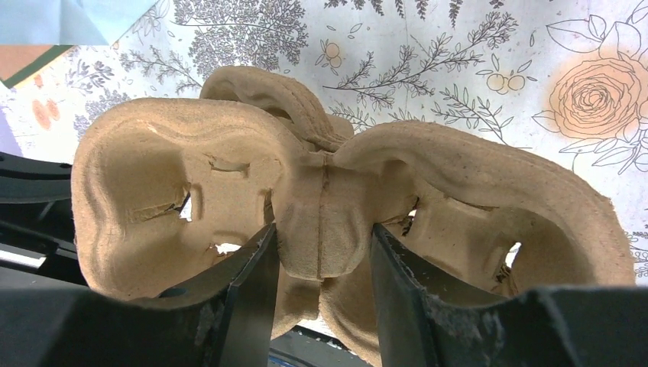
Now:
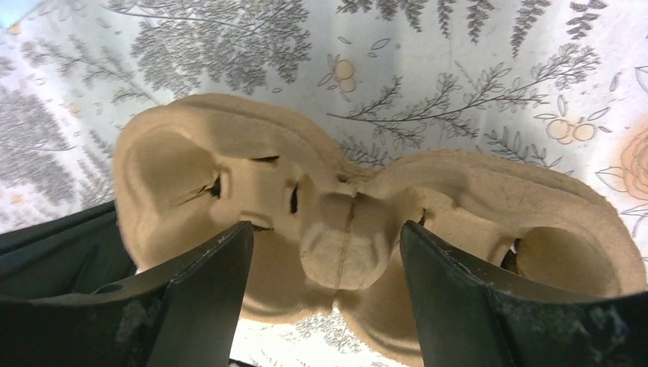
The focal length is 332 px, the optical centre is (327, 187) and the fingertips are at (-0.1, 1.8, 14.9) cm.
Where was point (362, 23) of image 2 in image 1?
[342, 13]
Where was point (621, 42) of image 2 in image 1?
[531, 6]
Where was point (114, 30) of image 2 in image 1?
[178, 38]
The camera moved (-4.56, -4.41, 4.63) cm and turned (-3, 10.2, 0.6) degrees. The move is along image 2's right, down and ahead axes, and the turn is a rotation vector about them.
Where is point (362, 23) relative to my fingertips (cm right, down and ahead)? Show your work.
Match in image 1: (342, 13)
Lens distortion: small
Corrected for the turn = (342, 13) rotated by (3, -10.2, -0.6) degrees = (280, -11)
Shift in x = 280 − 362 = -82 px
Pixels from centre = 280 − 327 = -47 px
Depth = (focal length × move right − pixels from centre × move ahead) ÷ shift = (332 × (-4.56) − (-47) × 4.63) ÷ (-82) = (-1513.92 − (-217.61)) ÷ (-82) = -1296.31 ÷ (-82) = 15.8 cm
Right of the camera = (x − centre x) × depth ÷ focal length = (362 − 327) × 15.8 ÷ 332 = 1.7 cm
Down from the camera = (y − centre y) × depth ÷ focal length = (23 − 187) × 15.8 ÷ 332 = -7.8 cm
Offset = (right, down, depth) − fingertips = (1.7, -7.8, 15.8) − (-0.1, 1.8, 14.9) = (1.8, -9.6, 0.9) cm
Would the fingertips close on that exact spot? no
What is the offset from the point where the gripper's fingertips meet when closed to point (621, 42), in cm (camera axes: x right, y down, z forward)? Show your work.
Match in image 1: (531, 6)
Lens distortion: small
Corrected for the turn = (531, 6) rotated by (3, -10.2, -0.6) degrees = (460, -2)
Shift in x = 460 − 621 = -161 px
Pixels from centre = 460 − 327 = 133 px
Depth = (focal length × move right − pixels from centre × move ahead) ÷ shift = (332 × (-4.56) − 133 × 4.63) ÷ (-161) = (-1513.92 − 615.79) ÷ (-161) = -2129.71 ÷ (-161) = 13.2 cm
Right of the camera ≈ 11.9 cm
Down from the camera ≈ -5.8 cm
Offset = (right, down, depth) − fingertips = (11.9, -5.8, 13.2) − (-0.1, 1.8, 14.9) = (12.0, -7.6, -1.7) cm
Would the fingertips close on that exact spot? no
